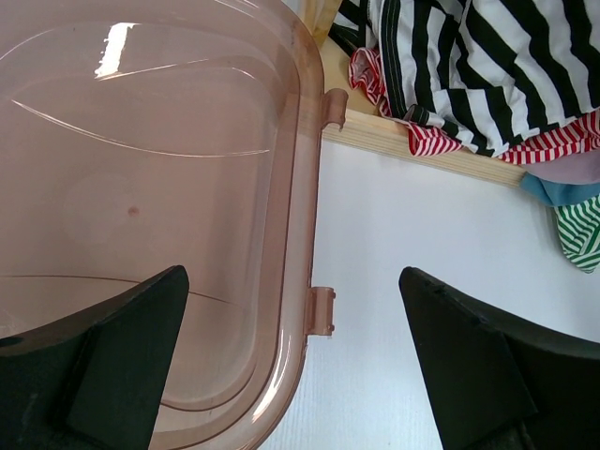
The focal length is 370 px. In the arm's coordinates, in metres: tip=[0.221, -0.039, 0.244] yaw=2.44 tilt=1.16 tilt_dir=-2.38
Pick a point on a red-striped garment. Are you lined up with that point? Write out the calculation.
Red-striped garment: pixel (579, 136)
Spot straight below the gripper: (239, 308)
Error right in the picture ≈ 0.360 m
Error up in the picture ≈ 0.194 m
Picture right, in the arm's axes = (cos(yaw), sin(yaw)) = (cos(2.44), sin(2.44)) = (-0.764, 0.645)
Picture up, in the arm's axes = (-sin(yaw), cos(yaw)) = (-0.645, -0.764)
Move = error right * picture right + error up * picture up = 0.360 * (-0.764, 0.645) + 0.194 * (-0.645, -0.764) = (-0.400, 0.084) m
New position = tip + move = (0.221, -0.039) + (-0.400, 0.084) = (-0.179, 0.045) m
Distance to move = sqrt((-0.400)^2 + 0.084^2) = 0.409 m
Lined up (within 0.02 m)? 0.409 >= 0.02, so no
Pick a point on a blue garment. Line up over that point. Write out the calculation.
Blue garment: pixel (555, 194)
Spot straight below the gripper: (239, 308)
Error right in the picture ≈ 0.379 m
Error up in the picture ≈ 0.147 m
Picture right, in the arm's axes = (cos(yaw), sin(yaw)) = (cos(2.44), sin(2.44)) = (-0.764, 0.645)
Picture up, in the arm's axes = (-sin(yaw), cos(yaw)) = (-0.645, -0.764)
Move = error right * picture right + error up * picture up = 0.379 * (-0.764, 0.645) + 0.147 * (-0.645, -0.764) = (-0.384, 0.132) m
New position = tip + move = (0.221, -0.039) + (-0.384, 0.132) = (-0.163, 0.093) m
Distance to move = sqrt((-0.384)^2 + 0.132^2) = 0.406 m
Lined up to begin with (within 0.02 m)? 0.406 >= 0.02, so no
